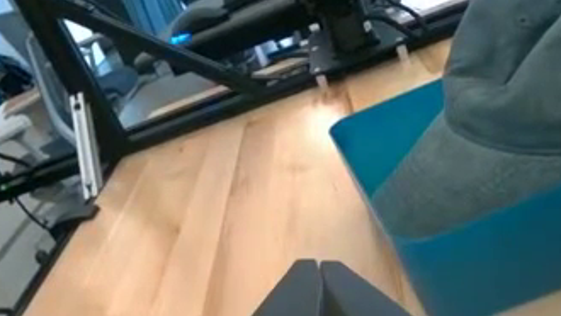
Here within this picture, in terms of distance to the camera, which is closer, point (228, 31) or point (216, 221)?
point (216, 221)

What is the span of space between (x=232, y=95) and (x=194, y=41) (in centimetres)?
28.1

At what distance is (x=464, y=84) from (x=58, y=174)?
66.7 cm

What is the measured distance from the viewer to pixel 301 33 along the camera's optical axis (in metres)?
1.02

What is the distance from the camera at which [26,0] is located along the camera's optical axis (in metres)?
0.70

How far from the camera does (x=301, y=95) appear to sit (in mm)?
724

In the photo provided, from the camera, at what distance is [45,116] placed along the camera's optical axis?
0.87m

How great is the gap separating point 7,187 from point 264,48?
493mm

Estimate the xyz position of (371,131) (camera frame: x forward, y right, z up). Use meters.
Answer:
(0.431, 0.070, 0.020)

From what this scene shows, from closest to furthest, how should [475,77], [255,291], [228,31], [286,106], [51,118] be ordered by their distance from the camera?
[475,77] < [255,291] < [286,106] < [51,118] < [228,31]

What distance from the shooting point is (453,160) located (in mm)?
330

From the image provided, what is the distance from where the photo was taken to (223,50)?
3.378 feet

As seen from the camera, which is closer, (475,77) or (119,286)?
(475,77)

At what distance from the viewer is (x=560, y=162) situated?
11.30 inches

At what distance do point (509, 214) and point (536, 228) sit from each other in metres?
0.02

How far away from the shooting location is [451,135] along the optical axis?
34.2 centimetres

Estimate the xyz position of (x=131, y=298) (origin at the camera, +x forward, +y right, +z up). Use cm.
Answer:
(44.3, -12.2, -11.5)

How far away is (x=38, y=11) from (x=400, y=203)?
1.828 feet

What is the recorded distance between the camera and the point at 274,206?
1.610ft

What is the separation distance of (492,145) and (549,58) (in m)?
0.05

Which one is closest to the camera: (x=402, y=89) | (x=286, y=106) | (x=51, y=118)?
(x=402, y=89)

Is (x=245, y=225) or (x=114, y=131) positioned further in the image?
(x=114, y=131)

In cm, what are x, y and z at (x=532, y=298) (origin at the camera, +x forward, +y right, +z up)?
(29.0, 13.4, -7.4)
